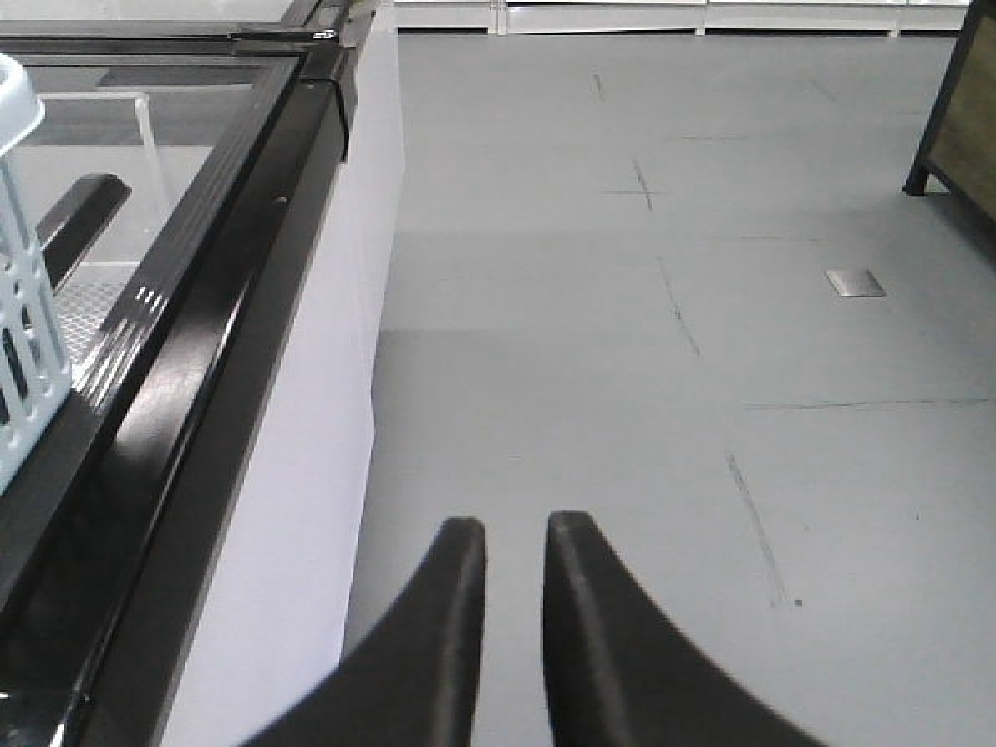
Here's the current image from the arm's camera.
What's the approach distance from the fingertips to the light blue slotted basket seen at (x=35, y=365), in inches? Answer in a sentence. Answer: The along-axis distance from the fingertips to the light blue slotted basket seen at (x=35, y=365) works out to 9.2in.
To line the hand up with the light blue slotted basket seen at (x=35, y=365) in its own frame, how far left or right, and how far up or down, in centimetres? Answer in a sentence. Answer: To line the gripper up with the light blue slotted basket seen at (x=35, y=365) in its own frame, it should move 20.1cm to the left and 6.1cm down.
